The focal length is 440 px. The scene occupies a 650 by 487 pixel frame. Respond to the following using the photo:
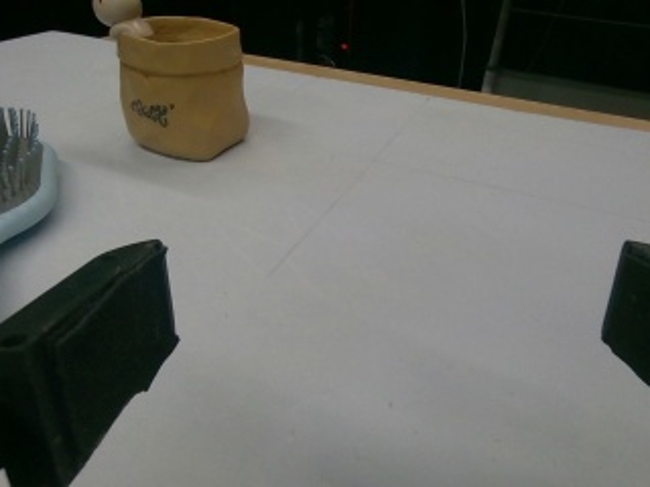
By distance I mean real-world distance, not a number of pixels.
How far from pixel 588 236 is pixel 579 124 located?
0.171 meters

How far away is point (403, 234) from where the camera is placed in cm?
23.5

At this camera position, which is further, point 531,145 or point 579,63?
point 579,63

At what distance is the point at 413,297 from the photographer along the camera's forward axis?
0.649 ft

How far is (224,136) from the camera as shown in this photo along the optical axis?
0.999 ft

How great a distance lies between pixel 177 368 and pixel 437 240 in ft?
0.456

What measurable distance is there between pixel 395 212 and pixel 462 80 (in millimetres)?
1548

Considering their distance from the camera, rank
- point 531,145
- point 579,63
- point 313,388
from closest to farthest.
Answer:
point 313,388
point 531,145
point 579,63

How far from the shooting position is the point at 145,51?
26.4cm

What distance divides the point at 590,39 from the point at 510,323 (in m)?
1.589

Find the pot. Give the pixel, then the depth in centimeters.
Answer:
[185, 86], 27.3 centimeters

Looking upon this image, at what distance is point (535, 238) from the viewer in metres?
0.231

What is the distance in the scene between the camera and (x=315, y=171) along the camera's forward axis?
0.962ft

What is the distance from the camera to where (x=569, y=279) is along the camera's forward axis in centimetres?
20.4

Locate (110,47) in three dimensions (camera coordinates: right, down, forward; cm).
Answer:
(-25.6, -23.5, 54.1)

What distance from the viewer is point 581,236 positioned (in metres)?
0.231

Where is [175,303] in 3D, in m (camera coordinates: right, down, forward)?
(-0.065, 0.026, 0.197)

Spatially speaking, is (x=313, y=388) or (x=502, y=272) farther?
(x=502, y=272)
